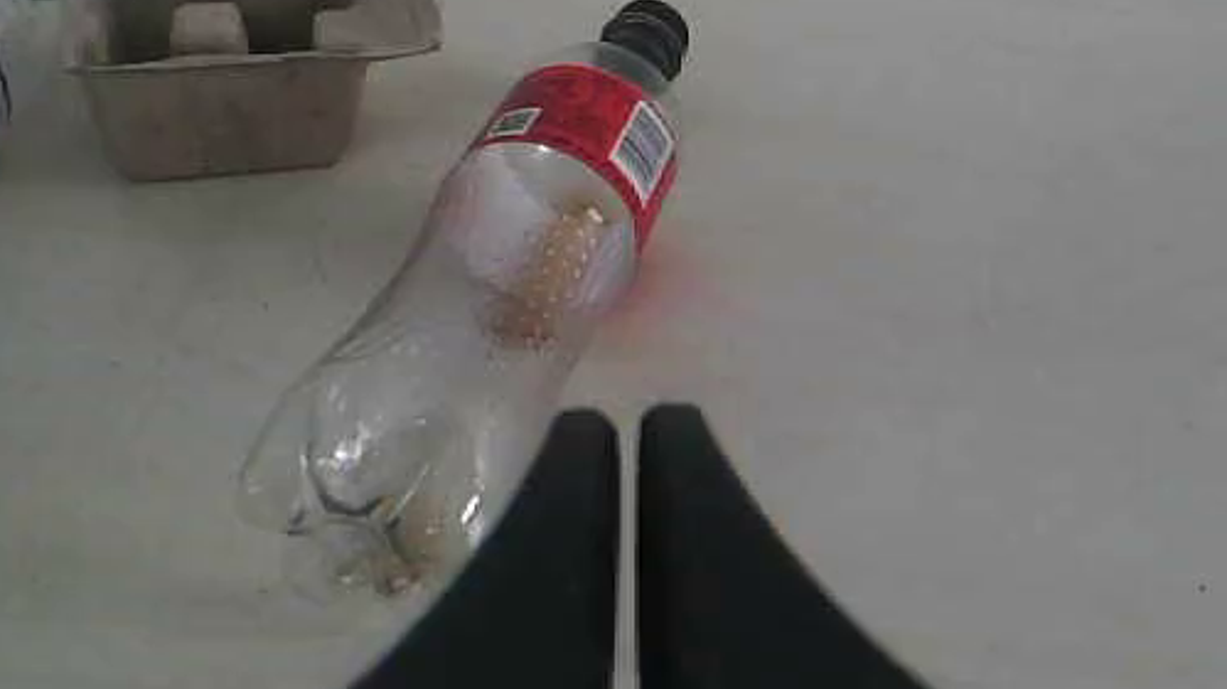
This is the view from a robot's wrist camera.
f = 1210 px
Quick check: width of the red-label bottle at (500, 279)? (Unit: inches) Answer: Approx. 2.3 inches
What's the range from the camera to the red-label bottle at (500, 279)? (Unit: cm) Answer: Approx. 32.8 centimeters
